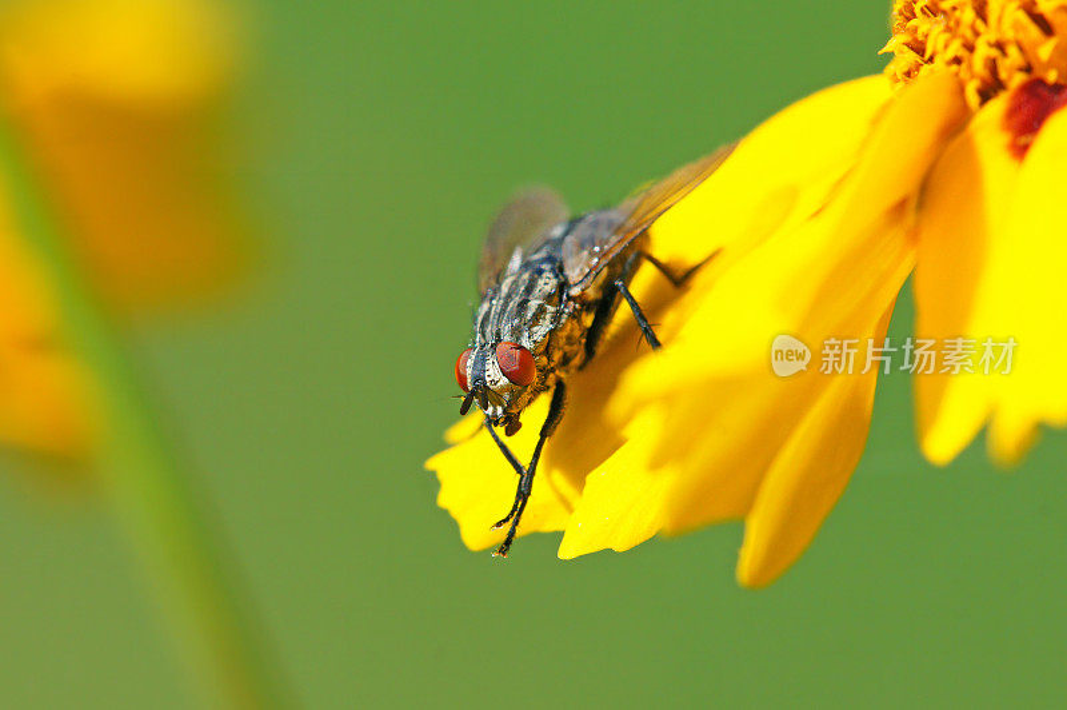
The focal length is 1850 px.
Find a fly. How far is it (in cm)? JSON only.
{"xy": [556, 304], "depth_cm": 5.1}
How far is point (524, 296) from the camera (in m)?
0.05
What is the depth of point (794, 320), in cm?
4.4
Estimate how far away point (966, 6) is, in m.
0.05
